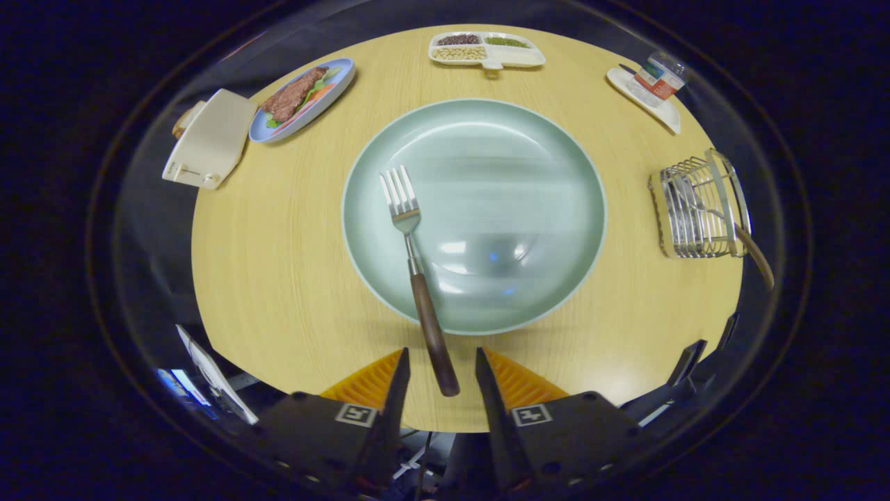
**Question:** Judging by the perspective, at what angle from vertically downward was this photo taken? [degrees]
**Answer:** 9 deg.

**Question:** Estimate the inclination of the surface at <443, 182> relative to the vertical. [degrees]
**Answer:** 86 deg.

